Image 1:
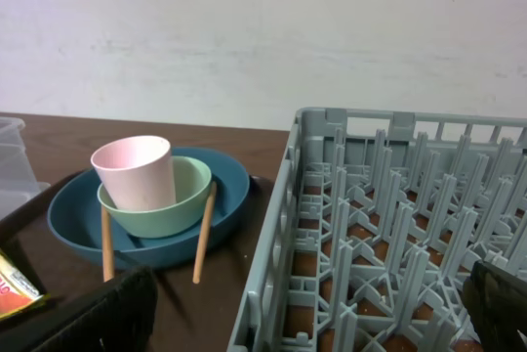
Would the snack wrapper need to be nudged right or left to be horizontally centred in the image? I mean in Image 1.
right

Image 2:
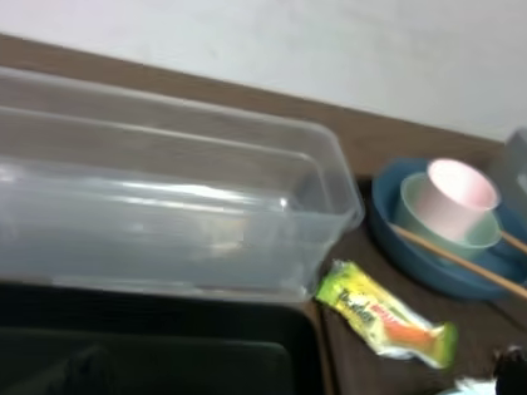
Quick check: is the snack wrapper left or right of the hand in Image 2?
right

